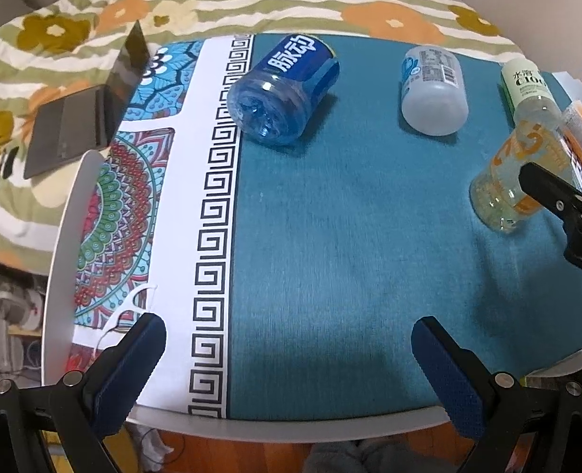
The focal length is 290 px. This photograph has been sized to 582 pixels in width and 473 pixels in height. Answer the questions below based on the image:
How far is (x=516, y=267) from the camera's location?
19.3 cm

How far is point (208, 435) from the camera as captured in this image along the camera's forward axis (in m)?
0.126

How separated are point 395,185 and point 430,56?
12.9 centimetres

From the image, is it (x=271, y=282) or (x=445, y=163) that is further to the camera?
(x=445, y=163)

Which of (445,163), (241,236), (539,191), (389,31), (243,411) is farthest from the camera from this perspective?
(389,31)

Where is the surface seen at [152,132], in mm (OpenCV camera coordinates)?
(-132, -99, 244)

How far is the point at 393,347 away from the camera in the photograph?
0.579 feet

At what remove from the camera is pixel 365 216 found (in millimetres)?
212

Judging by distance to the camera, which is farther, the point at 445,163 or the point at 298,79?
the point at 445,163

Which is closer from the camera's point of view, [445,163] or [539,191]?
[539,191]

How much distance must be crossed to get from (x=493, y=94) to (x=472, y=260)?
239 mm

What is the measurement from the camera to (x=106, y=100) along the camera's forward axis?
0.553m

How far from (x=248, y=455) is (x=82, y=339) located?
0.856m

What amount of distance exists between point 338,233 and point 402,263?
0.168 ft

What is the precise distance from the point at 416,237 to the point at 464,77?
0.808ft

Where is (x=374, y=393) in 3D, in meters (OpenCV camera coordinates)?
(0.055, 0.102, 0.165)

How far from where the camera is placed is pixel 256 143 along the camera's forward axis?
0.236m

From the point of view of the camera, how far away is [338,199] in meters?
0.217

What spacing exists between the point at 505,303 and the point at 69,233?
0.345 m

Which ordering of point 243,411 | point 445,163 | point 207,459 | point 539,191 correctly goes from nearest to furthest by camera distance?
point 539,191
point 243,411
point 445,163
point 207,459

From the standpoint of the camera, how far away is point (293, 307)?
0.618 feet

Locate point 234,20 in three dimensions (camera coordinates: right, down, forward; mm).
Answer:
(-155, -591, 629)

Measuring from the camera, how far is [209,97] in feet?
0.846
